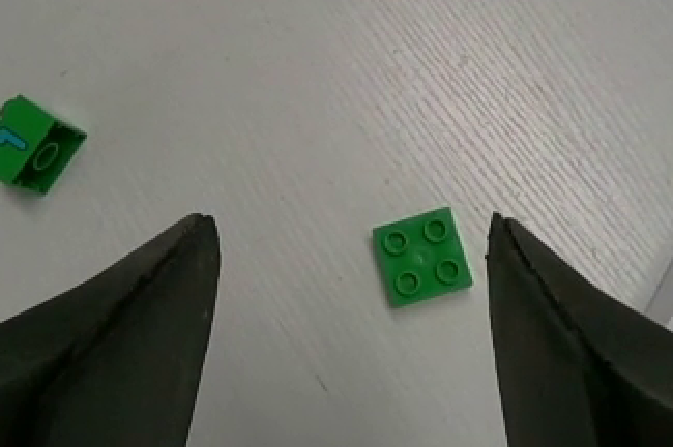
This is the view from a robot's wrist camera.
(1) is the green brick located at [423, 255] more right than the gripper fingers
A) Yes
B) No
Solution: A
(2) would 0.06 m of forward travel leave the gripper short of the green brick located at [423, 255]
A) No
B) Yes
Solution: B
